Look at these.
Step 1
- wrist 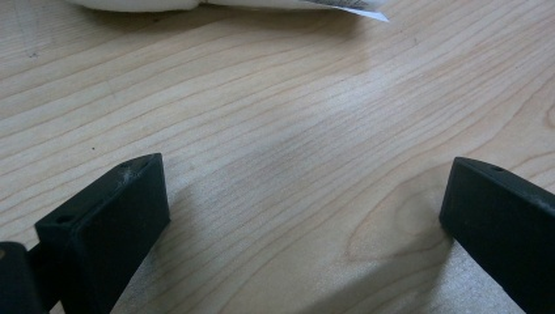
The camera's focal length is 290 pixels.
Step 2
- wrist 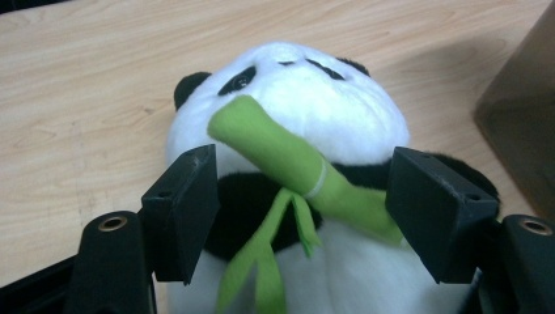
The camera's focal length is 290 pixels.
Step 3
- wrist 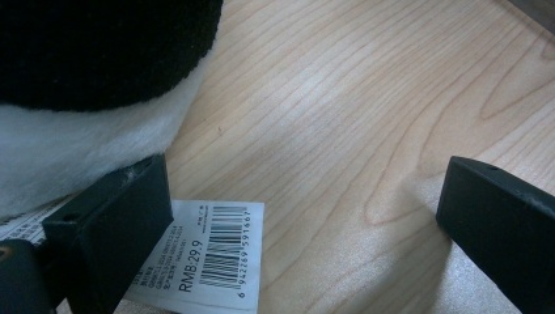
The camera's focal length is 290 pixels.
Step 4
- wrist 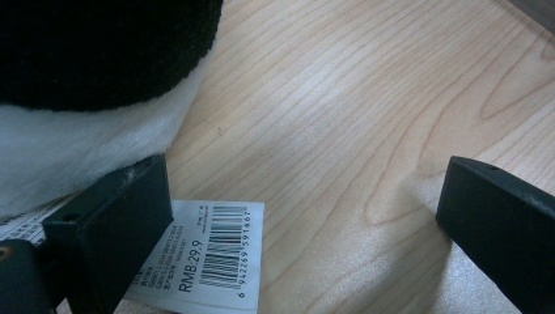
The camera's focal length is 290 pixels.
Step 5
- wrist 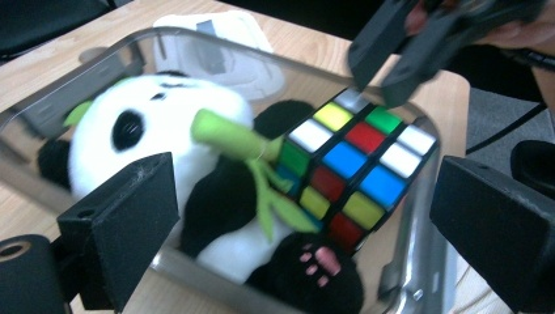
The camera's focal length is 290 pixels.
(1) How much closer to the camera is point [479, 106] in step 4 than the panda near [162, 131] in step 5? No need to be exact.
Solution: 2 in
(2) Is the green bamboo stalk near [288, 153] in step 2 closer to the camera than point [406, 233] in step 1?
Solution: No
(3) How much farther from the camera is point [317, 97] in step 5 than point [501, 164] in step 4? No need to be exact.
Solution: 4 in
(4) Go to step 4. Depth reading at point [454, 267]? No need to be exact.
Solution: 4 in
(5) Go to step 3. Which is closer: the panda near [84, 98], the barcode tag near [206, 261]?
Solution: The panda
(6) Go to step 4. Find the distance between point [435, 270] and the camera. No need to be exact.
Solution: 4 in
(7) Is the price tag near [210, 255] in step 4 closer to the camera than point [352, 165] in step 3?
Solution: Yes
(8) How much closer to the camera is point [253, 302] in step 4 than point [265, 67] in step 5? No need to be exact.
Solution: 6 in
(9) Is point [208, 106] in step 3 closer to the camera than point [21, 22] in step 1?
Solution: Yes
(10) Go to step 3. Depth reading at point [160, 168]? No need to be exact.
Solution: 3 in
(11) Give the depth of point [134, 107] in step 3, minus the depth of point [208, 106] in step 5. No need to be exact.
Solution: -5 in
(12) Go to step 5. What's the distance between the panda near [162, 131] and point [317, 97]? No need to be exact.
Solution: 5 in
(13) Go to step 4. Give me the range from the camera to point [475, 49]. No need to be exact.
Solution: 5 in
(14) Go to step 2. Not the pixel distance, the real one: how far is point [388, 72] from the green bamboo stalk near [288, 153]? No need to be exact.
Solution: 8 in
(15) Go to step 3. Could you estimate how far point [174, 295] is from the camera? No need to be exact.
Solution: 3 in
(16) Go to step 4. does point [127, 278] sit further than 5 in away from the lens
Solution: No
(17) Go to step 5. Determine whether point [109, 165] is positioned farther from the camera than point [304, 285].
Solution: Yes
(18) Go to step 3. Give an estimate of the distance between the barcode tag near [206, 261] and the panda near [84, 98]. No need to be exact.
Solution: 2 in
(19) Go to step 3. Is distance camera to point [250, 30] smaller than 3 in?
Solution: No
